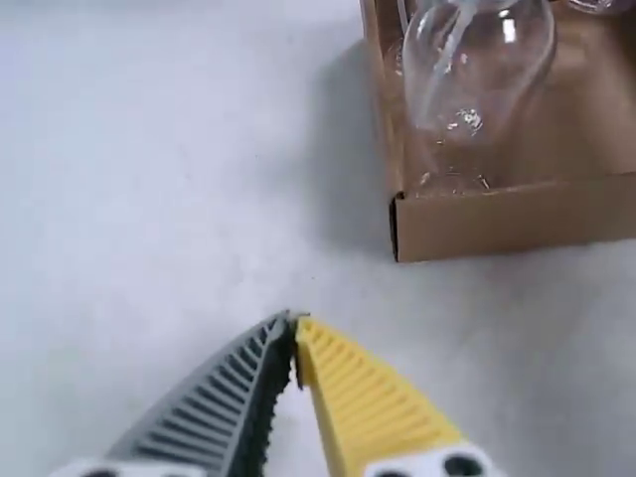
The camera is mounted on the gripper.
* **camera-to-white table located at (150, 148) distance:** 25 cm
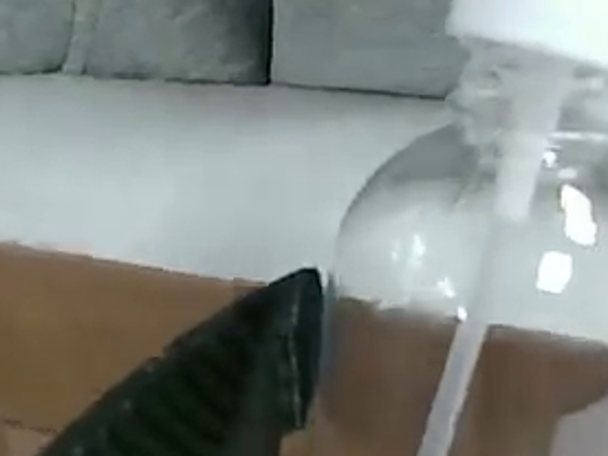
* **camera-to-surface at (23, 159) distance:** 33 cm
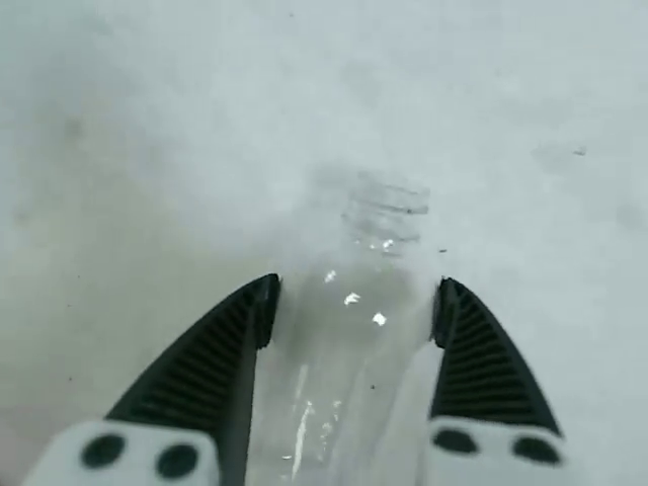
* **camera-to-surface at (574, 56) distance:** 12 cm
